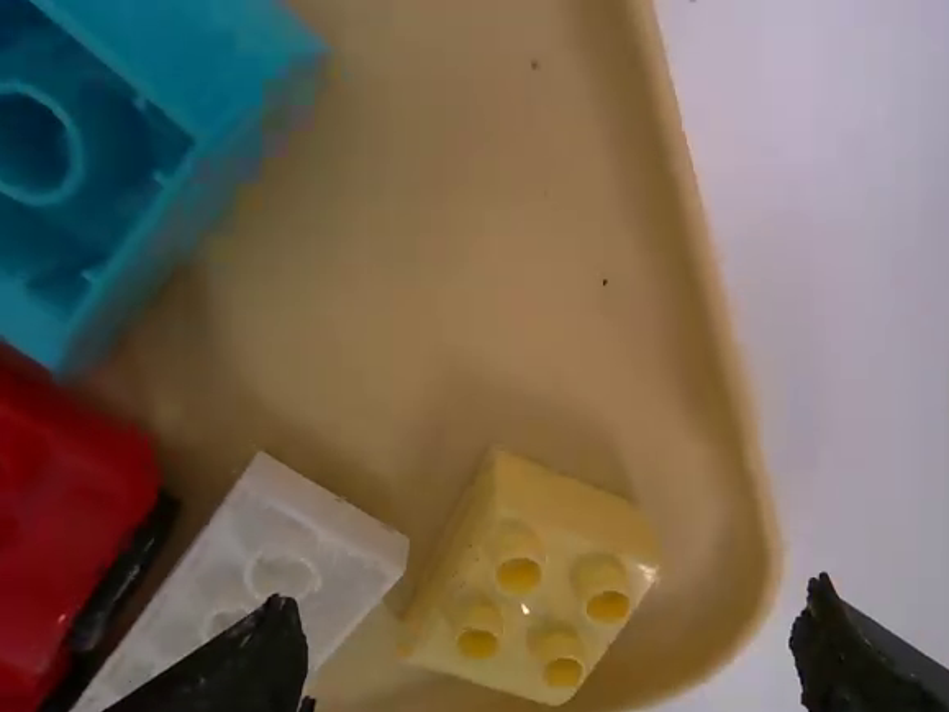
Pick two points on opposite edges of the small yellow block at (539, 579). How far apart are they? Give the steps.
True size ≈ 4.2 cm
Endpoints: (487, 687), (585, 485)
Apparent size = √((585 - 487)² + (687 - 485)²) = 225 px
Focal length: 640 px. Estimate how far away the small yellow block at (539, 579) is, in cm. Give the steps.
Distance from the camera = focal length × true size / apparent size = 640 × 4.2 / 225 = 11.9 cm
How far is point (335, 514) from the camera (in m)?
0.110
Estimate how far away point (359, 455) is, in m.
0.119
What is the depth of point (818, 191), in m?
0.106
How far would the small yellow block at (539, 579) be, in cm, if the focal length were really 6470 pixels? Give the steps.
Distance from the camera = focal length × true size / apparent size = 6470 × 4.2 / 225 = 120.8 cm
